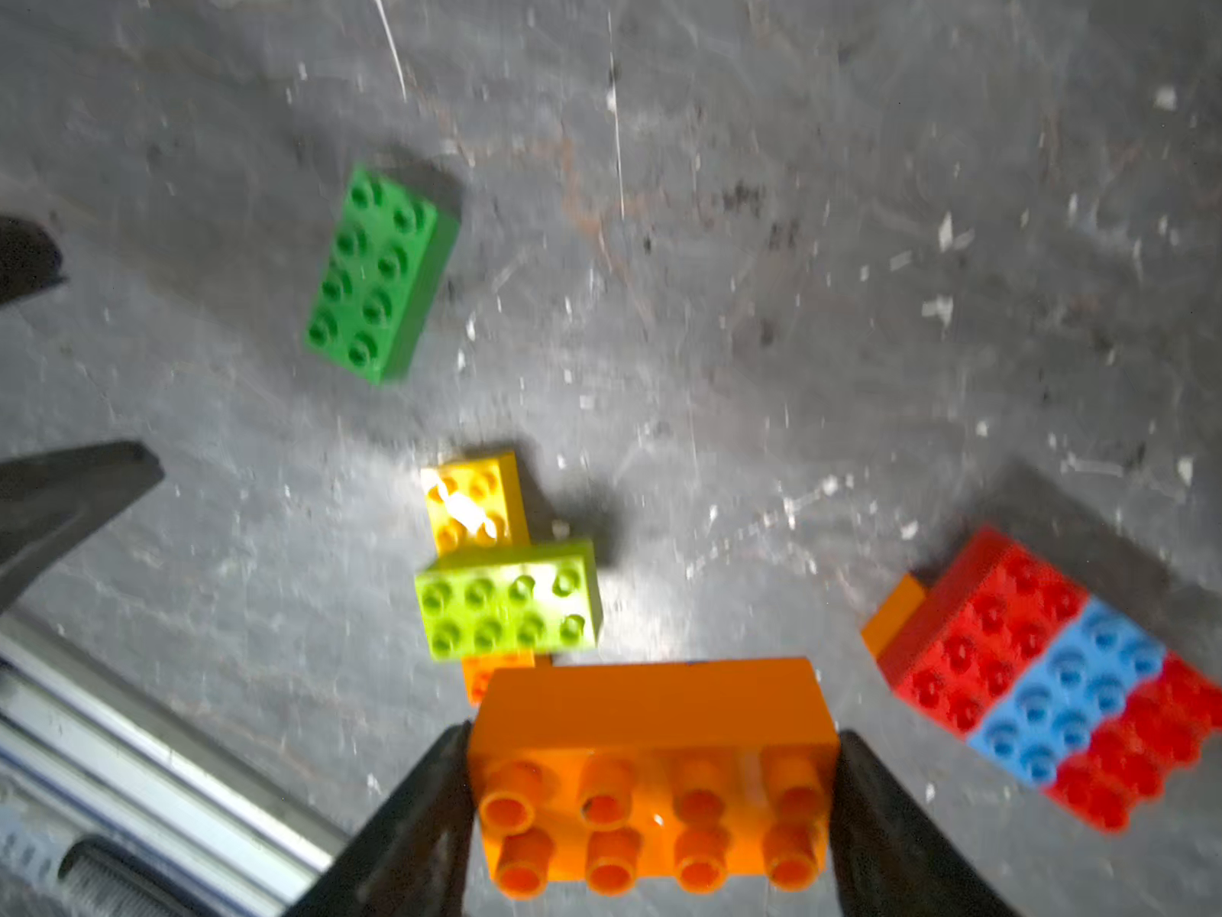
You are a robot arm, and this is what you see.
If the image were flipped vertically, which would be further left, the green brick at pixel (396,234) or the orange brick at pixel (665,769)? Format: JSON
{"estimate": "the green brick"}
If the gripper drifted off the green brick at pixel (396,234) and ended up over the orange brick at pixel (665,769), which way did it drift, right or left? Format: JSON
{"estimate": "right"}
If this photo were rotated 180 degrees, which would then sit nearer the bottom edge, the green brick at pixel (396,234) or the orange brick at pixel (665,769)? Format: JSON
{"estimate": "the green brick"}
